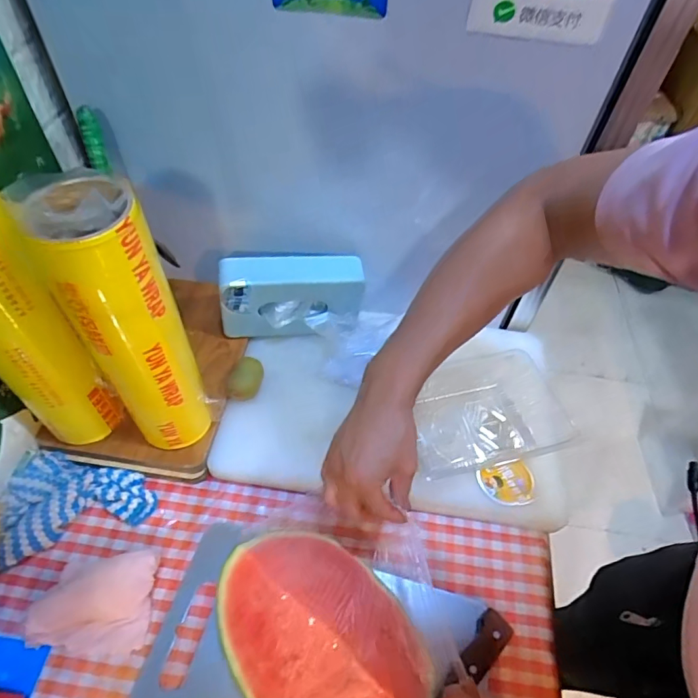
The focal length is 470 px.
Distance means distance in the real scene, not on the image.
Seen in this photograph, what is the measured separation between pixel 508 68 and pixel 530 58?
2.1 centimetres

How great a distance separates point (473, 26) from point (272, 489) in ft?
1.766

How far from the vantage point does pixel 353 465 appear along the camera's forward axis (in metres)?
0.410

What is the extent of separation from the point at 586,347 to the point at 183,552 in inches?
67.88

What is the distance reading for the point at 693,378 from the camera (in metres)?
1.725

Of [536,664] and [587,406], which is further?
[587,406]

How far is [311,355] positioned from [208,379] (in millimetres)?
157

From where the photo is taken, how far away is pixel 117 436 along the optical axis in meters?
0.577

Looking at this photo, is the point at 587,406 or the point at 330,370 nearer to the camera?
the point at 330,370

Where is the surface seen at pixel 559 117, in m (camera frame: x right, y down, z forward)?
(0.221, -0.243, 0.517)

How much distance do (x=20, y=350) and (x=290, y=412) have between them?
1.064 ft

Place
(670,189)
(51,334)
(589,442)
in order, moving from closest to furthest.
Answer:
(670,189) → (51,334) → (589,442)

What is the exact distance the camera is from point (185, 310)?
2.464 ft

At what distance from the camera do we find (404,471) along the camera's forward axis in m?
0.420

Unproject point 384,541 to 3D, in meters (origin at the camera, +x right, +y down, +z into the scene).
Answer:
(0.042, 0.233, 0.551)

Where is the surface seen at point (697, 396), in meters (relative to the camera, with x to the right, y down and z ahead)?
(1.105, 0.155, 1.520)

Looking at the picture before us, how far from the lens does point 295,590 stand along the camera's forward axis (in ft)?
1.316

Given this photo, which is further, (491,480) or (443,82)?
(491,480)

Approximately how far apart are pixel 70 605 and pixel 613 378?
6.126ft

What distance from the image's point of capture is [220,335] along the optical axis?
699 mm

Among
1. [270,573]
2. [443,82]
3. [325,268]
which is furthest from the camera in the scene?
[325,268]

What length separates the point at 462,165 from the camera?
22.78 inches

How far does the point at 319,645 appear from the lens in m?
0.392
